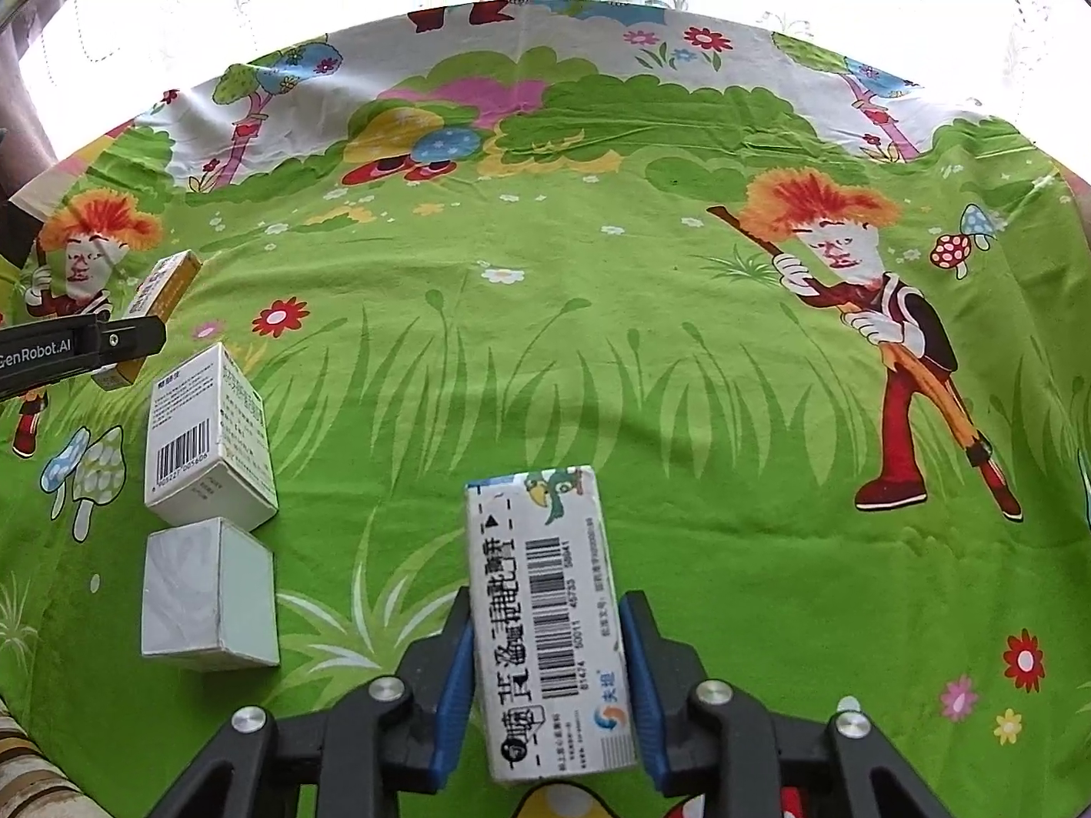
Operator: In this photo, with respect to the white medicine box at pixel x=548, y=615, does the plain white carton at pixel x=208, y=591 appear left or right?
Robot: left
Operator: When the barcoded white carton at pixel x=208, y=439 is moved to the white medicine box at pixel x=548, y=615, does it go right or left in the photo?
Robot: right
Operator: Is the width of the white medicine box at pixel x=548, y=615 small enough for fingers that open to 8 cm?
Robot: yes
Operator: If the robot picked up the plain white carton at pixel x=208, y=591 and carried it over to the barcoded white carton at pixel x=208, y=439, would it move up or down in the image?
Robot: up
